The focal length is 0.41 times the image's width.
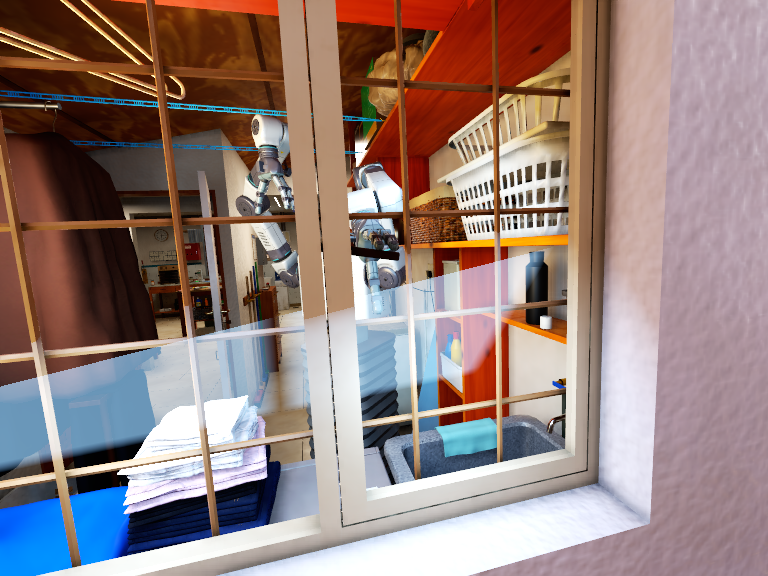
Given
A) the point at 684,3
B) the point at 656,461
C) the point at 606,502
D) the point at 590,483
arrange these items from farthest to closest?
the point at 590,483
the point at 606,502
the point at 656,461
the point at 684,3

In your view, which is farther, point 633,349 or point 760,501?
point 760,501

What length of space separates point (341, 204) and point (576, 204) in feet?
1.318

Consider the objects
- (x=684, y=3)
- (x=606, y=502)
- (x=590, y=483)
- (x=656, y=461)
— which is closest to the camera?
(x=684, y=3)

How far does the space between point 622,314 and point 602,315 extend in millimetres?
40

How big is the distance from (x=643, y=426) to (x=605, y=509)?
16.6 cm

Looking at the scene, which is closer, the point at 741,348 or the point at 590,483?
the point at 741,348

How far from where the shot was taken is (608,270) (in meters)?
0.590

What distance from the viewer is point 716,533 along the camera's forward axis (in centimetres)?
59.0

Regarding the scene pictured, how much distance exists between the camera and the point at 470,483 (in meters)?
0.584

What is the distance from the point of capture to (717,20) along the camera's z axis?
1.564 feet

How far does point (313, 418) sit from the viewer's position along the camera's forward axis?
20.04 inches

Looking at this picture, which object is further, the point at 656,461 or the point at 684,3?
the point at 656,461

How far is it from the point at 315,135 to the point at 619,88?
49.1 cm

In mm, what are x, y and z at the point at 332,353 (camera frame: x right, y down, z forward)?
(-77, 98, 505)

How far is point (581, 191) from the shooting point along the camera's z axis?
57.2 cm

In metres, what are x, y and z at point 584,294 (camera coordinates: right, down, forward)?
(0.352, 0.011, 0.595)

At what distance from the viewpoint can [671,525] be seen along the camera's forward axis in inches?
22.17

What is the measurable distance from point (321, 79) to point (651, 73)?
0.477 metres

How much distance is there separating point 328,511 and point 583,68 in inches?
32.10

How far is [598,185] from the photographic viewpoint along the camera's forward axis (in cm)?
57.8

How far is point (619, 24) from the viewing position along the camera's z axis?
1.759 feet

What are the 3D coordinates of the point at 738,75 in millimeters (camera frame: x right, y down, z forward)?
(518, -311, 495)
